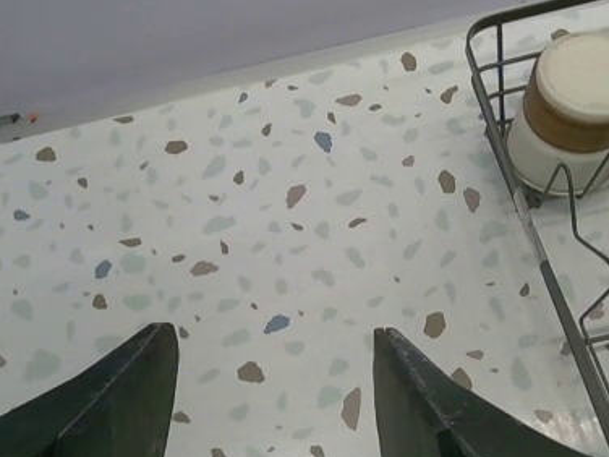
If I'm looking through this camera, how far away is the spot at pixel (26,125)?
About 57.7cm
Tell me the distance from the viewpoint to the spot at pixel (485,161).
About 48.3cm
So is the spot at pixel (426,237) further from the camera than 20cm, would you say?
Yep
